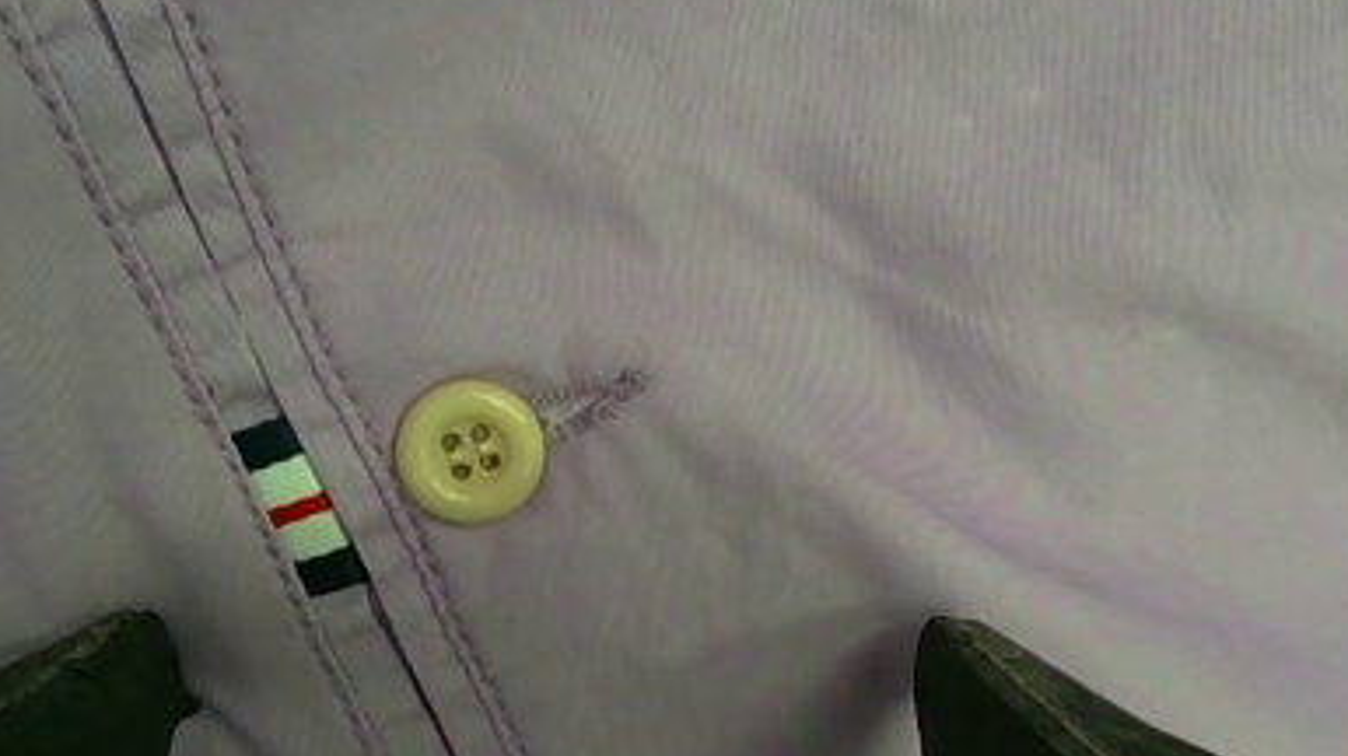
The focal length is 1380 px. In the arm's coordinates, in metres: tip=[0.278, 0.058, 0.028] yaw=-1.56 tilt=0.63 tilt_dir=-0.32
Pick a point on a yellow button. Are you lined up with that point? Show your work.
Yellow button: at (467, 446)
Spot straight below the gripper: (530, 637)
Error right in the picture ≈ -0.007 m
Error up in the picture ≈ 0.022 m
Picture right, in the arm's axes = (cos(yaw), sin(yaw)) = (cos(-1.56), sin(-1.56)) = (0.011, -1.000)
Picture up, in the arm's axes = (-sin(yaw), cos(yaw)) = (1.000, 0.011)
Move = error right × picture right + error up × picture up = -0.007 × (0.011, -1.000) + 0.022 × (1.000, 0.011) = (0.022, 0.007) m
Target = tip + move = (0.278, 0.058) + (0.022, 0.007) = (0.300, 0.065) m
Distance to move = √(0.022² + 0.007²) = 0.023 m
Lined up (within 0.02 m)? 0.023 ≥ 0.02, so no
